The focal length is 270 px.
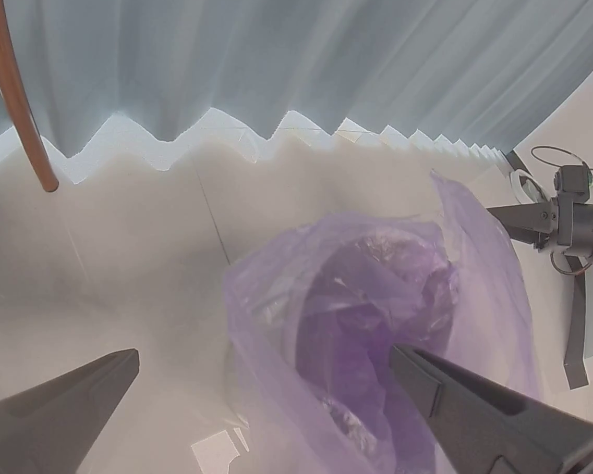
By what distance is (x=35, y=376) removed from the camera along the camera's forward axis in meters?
0.21

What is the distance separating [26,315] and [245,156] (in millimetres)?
484

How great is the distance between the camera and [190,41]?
0.29m

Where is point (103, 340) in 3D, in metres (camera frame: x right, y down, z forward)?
(-0.241, 0.138, 0.281)

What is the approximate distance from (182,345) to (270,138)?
48.6 cm

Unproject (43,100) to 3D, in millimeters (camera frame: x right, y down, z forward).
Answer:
(-337, -182, 239)

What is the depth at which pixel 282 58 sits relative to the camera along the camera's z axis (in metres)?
0.42

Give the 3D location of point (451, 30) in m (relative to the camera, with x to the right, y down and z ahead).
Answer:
(0.398, -0.488, 0.509)

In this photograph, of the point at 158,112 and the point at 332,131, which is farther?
the point at 332,131

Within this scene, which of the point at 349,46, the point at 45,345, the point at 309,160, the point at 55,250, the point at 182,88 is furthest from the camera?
the point at 309,160

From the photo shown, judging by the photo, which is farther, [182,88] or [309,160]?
[309,160]

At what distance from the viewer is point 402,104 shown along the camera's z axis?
704 millimetres

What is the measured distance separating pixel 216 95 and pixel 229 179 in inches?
7.41

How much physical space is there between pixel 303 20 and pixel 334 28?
0.166ft

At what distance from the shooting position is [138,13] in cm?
26.0

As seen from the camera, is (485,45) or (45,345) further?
(485,45)

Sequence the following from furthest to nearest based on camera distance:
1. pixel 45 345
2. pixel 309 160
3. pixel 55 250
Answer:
pixel 309 160 → pixel 55 250 → pixel 45 345

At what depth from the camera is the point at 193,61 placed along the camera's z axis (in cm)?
32.8

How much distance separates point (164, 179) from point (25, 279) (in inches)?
10.85

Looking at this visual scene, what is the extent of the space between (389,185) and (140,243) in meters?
0.64

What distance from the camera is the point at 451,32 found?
51.2 centimetres

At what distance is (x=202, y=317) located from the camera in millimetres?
362

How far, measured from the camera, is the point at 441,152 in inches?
41.98
